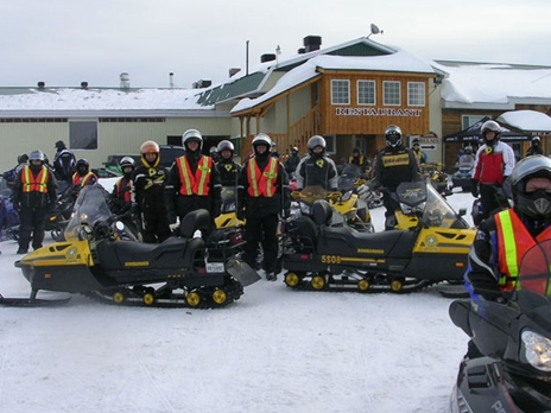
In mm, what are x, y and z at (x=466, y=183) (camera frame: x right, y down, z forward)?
(5122, -623, 18531)

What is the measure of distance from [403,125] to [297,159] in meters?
8.80

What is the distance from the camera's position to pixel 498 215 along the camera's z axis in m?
3.08

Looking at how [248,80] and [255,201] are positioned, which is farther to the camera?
[248,80]

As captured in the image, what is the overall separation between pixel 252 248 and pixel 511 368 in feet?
17.9

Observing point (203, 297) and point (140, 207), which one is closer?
point (203, 297)

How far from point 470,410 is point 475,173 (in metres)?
6.36

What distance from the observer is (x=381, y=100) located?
2544 centimetres

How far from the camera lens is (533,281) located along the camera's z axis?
8.71 ft

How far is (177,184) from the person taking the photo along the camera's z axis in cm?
744

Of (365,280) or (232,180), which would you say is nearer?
(365,280)

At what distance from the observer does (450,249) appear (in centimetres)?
676

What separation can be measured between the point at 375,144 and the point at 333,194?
55.2 ft

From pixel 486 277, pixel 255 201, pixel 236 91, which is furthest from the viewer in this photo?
pixel 236 91

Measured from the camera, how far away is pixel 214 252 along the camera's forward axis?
21.4 feet

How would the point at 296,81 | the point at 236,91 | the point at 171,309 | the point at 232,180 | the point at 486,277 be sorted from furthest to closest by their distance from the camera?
the point at 236,91
the point at 296,81
the point at 232,180
the point at 171,309
the point at 486,277

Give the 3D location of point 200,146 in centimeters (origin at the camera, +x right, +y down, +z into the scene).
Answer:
(-81, -64, 750)

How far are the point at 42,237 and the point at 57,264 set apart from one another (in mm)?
4225

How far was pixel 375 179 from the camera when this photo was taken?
8547 mm

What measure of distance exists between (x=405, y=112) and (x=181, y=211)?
19594mm

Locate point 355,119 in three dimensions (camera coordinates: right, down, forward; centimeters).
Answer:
(291, -316, 2513)

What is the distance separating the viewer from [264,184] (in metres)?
7.72

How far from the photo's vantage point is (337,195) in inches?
404
